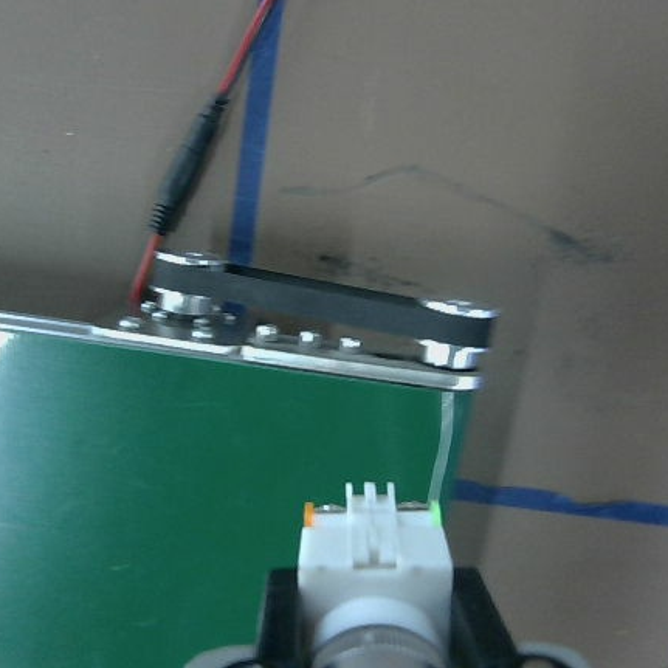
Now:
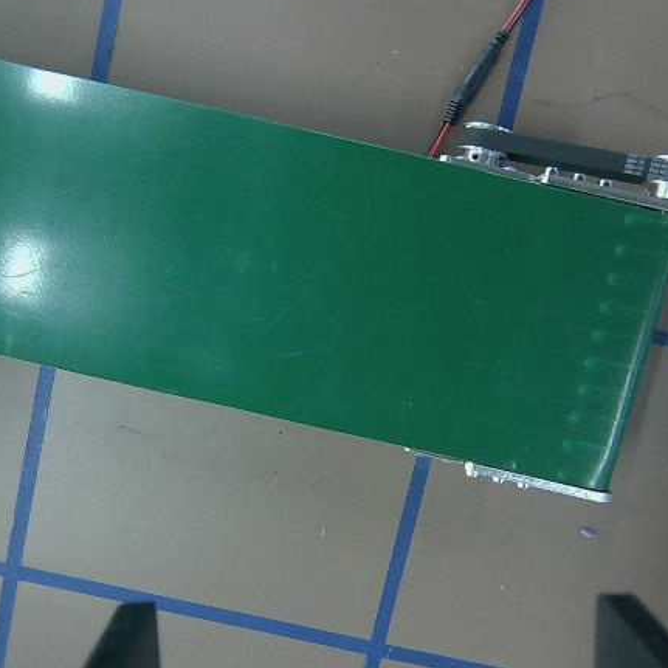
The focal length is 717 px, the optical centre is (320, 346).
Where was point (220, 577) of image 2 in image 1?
out of view
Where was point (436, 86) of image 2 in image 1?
[135, 176]
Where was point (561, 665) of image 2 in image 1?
out of view
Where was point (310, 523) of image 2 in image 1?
out of view
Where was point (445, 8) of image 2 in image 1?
[133, 61]
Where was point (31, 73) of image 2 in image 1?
out of view
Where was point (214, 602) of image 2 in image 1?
out of view
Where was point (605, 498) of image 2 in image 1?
out of view
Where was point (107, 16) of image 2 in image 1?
out of view
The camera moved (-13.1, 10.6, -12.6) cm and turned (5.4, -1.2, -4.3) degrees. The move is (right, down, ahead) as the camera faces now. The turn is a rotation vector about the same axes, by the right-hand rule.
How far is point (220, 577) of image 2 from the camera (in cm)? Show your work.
Match in image 1: out of view, so can't triangulate
Estimated depth ~ 46.4 cm
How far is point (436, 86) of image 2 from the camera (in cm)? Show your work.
Match in image 1: (135, 176)
Lens distortion: small
With the camera's turn undone = (135, 176) rotated by (-5.4, 1.2, 4.3) degrees = (165, 234)
Shift in x = 165 - 436 = -271 px
Pixels from centre = 165 - 320 = -155 px
Depth = (focal length * move right - pixels from centre * move ahead) / shift = (717 * (-13.1) - (-155) * (-12.6)) / (-271) = (-9392.7 - 1953) / (-271) = -11345.7 / (-271) = 41.9 cm
